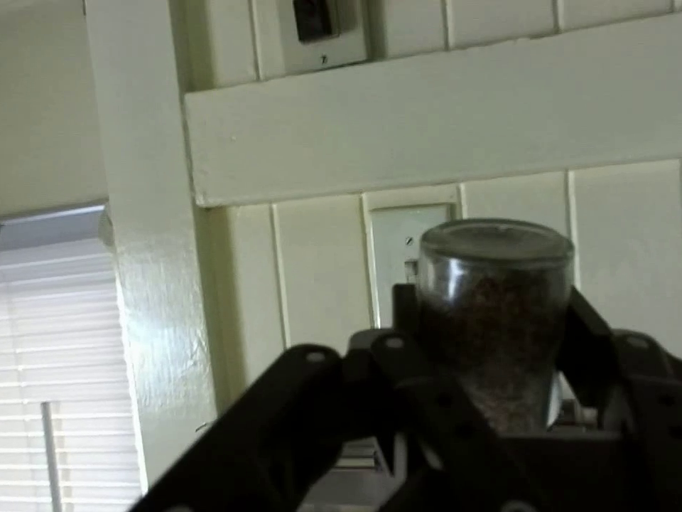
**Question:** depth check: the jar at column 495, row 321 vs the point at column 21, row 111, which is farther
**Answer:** The point at column 21, row 111

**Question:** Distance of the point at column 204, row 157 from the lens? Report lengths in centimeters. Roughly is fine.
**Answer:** 48 centimeters

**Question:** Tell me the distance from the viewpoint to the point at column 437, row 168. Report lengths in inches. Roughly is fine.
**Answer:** 16 inches

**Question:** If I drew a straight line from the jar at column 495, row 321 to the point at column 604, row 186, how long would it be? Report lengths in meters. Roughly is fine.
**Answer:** 0.31 meters

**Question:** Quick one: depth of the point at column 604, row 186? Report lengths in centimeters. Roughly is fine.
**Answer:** 38 centimeters

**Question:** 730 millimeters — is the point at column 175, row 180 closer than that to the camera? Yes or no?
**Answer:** Yes

